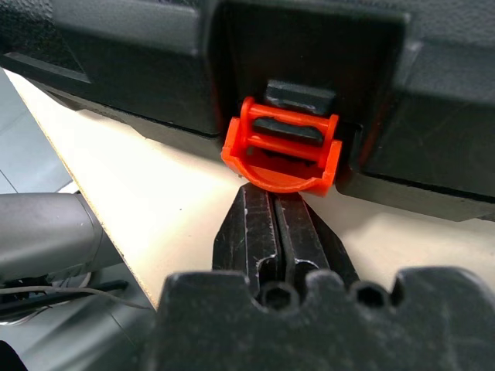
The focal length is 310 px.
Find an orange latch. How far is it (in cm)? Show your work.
Position in the image: (280, 145)
Edges: (226, 137), (338, 160)
Size in the image = √((338 − 226)² + (160 − 137)²) = 114 px
Actual size ≈ 2.7 cm
Distance from the camera = focal length × actual size ÷ size in the image = 310 × 2.7 ÷ 114 = 7.3 cm
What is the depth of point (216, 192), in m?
0.115
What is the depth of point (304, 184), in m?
0.079
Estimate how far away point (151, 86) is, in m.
0.066
